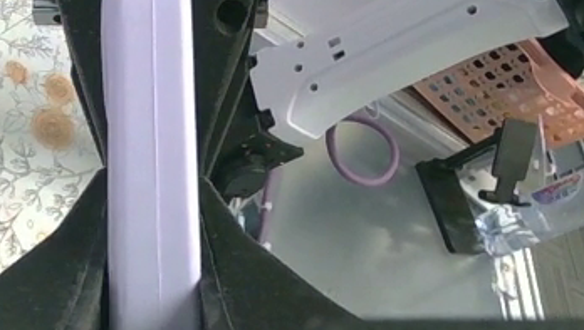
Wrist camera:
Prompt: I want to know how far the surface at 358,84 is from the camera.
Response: 482 mm

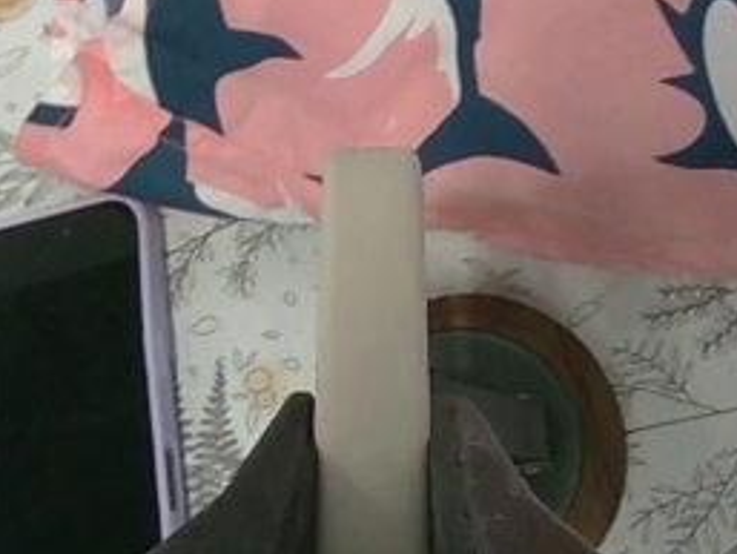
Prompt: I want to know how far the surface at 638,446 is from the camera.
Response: 350 mm

